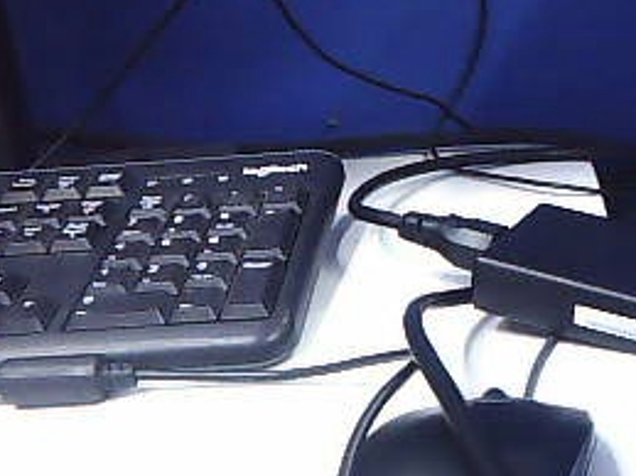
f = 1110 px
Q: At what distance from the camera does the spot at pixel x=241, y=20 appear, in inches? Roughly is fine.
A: 25in
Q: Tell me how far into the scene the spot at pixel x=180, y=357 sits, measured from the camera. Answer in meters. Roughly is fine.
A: 0.41m
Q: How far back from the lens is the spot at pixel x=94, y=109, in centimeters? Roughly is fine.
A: 67cm
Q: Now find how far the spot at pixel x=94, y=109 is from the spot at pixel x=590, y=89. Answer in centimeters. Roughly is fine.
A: 28cm
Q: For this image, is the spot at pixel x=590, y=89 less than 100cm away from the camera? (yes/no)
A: Yes
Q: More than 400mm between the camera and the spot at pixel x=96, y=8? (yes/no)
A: Yes
